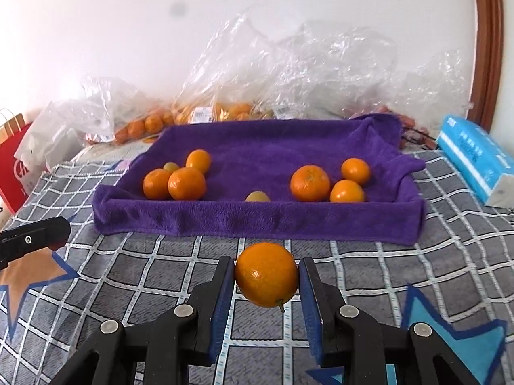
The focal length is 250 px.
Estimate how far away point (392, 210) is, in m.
0.202
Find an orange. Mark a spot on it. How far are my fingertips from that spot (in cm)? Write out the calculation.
Where the fingertips would meet: at (268, 269), depth ≈ 12.9 cm
Orange: at (265, 269), depth ≈ 10.9 cm
Forward = object depth − fingertip depth = 10.9 − 12.9 = -2.0 cm
Right of the fingertips ≈ -0.2 cm
Down from the fingertips ≈ -0.6 cm
Distance = √(forward² + right² + down²) = √((-2.0)² + (-0.2)² + (-0.6)²) = 2.1 cm
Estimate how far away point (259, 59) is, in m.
0.417
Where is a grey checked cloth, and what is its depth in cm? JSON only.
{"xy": [128, 280], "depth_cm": 19.5}
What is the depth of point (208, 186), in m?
0.298
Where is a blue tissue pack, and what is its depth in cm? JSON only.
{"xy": [466, 143], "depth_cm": 26.1}
